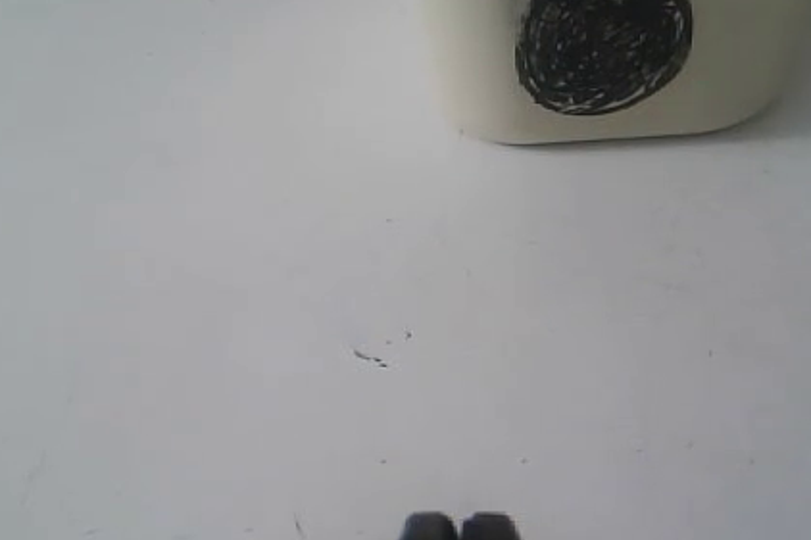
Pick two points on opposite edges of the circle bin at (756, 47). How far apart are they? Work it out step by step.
True size ≈ 13.4 cm
Opposite edges: (425, 28), (798, 28)
Size in the image = 798 - 425 = 373 px
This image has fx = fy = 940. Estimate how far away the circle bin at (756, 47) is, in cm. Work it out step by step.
Depth = focal length · true size / size in the image = 940 · 13.4 / 373 = 33.8 cm
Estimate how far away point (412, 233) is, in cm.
34.2
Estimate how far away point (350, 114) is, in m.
0.398
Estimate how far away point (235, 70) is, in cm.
42.9
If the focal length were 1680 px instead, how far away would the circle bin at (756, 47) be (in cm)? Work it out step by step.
Depth = focal length · true size / size in the image = 1680 · 13.4 / 373 = 60.4 cm
